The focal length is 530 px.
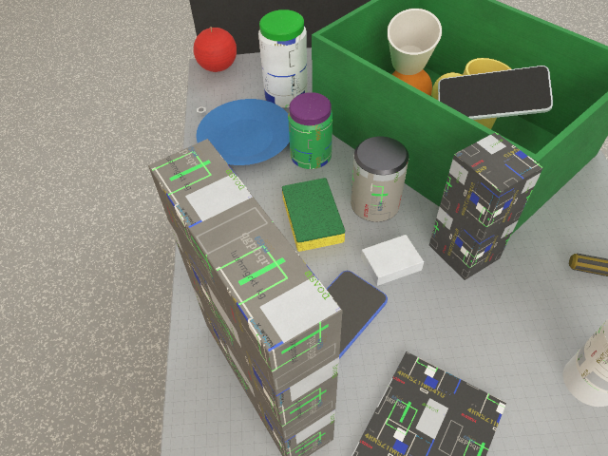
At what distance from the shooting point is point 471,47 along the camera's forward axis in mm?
911

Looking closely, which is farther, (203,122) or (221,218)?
(203,122)

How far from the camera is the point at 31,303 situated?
148.9cm

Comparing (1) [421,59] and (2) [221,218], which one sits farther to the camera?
(1) [421,59]

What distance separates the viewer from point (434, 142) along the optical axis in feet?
2.409

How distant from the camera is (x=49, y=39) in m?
2.333

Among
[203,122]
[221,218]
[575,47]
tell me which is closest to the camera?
[221,218]

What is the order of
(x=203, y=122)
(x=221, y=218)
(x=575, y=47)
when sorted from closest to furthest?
(x=221, y=218), (x=575, y=47), (x=203, y=122)

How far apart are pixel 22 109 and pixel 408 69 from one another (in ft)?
5.772

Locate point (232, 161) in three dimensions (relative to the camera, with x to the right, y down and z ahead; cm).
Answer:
(-11.8, -11.0, 85.8)

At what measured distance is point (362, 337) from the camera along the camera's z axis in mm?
678

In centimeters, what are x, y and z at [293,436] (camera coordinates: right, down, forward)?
(-1.1, 20.0, 50.4)

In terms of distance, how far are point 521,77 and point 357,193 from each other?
0.900 ft

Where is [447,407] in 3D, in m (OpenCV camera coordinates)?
(0.165, 0.205, 0.614)

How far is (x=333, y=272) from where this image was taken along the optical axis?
2.427ft

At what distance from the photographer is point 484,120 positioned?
2.671ft

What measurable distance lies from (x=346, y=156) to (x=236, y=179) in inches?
18.30

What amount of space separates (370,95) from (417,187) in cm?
15.9

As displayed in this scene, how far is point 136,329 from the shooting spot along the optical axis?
1433 mm

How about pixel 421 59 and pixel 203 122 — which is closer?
pixel 421 59

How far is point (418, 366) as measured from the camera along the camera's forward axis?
644 mm

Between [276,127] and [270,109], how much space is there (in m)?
0.043

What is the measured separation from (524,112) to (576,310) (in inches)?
10.58
